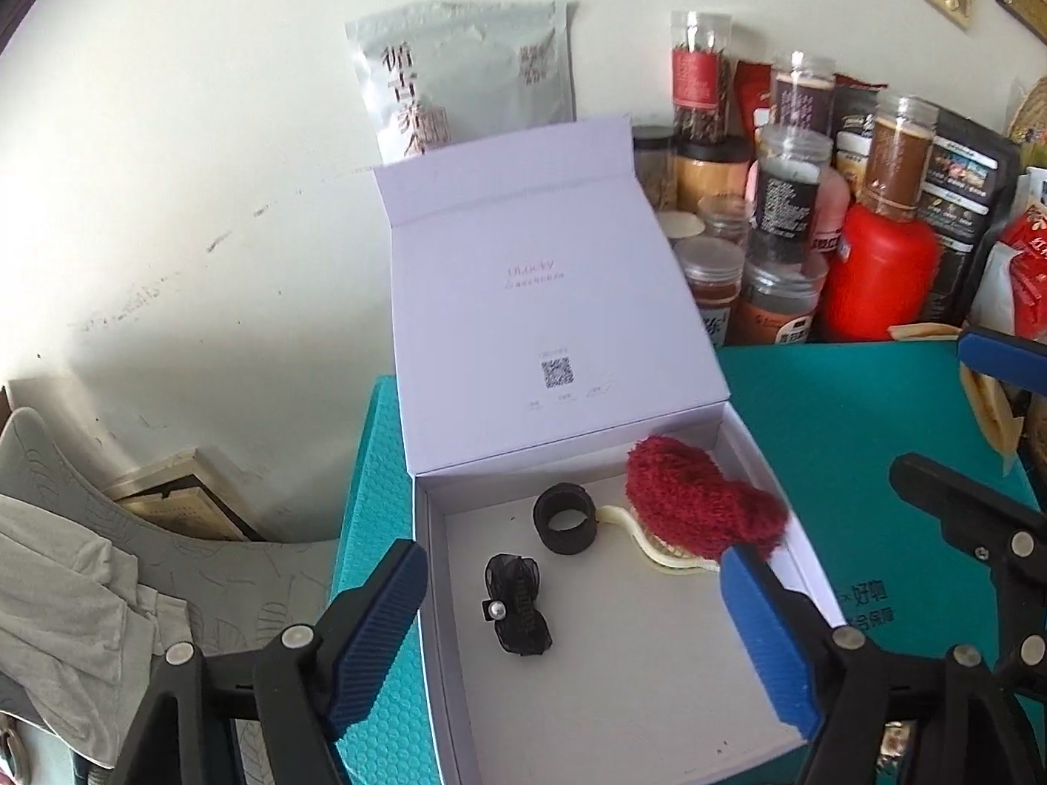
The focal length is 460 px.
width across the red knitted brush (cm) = 5.4
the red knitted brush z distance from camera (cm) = 24.5
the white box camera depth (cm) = 22.7
